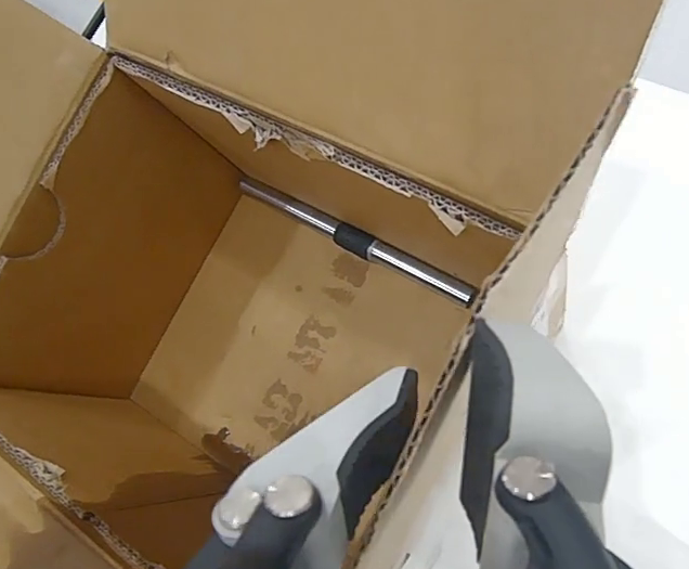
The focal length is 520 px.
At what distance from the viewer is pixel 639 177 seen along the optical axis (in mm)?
363

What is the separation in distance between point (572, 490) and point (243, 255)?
36.5 cm

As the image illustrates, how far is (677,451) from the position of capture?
0.979 feet

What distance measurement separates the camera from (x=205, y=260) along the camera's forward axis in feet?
1.453

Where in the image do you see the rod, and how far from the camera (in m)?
(360, 245), 0.385 m

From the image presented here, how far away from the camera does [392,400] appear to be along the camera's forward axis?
0.107 meters

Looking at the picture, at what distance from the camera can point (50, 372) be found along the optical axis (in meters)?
0.369

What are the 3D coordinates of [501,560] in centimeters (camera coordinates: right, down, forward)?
(2.3, 4.4, 7.5)

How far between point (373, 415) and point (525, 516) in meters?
0.041

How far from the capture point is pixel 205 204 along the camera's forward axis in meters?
0.402

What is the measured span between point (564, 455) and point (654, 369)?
29.7 centimetres

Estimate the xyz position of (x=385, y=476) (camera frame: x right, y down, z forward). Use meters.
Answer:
(0.007, 0.041, 0.105)

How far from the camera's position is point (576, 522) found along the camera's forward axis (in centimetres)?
6.7

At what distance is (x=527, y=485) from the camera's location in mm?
73
